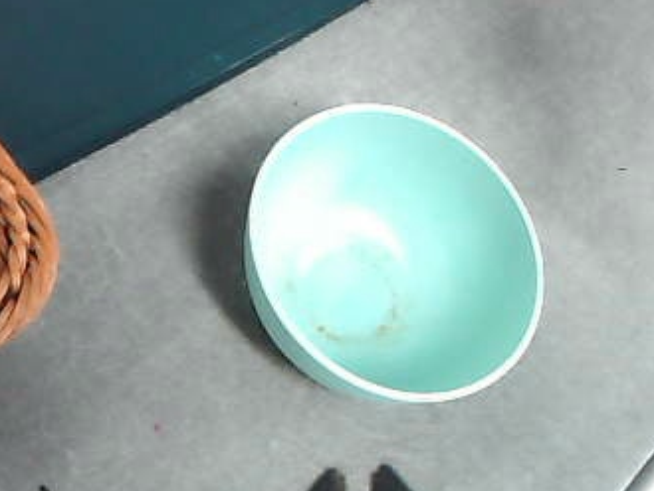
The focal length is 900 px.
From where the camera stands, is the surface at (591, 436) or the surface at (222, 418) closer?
The closer one is the surface at (222, 418).
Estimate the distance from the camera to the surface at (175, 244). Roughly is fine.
Approximately 14 in.
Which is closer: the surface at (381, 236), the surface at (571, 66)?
The surface at (381, 236), it seems.
